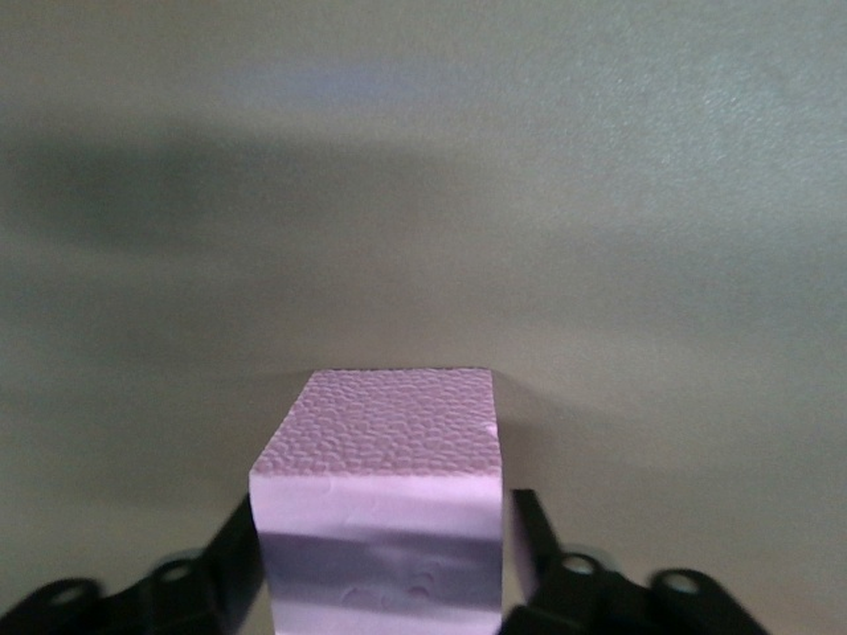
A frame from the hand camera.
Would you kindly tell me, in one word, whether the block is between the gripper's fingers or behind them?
Between

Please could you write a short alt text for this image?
Pink textured block between black gripper fingers

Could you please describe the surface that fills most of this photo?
It is a plain, smooth, greyish-beige surface with soft shadows across it.

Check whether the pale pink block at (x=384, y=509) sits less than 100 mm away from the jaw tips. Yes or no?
yes

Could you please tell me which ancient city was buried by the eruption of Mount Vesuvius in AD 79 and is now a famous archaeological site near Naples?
The city was Pompeii.

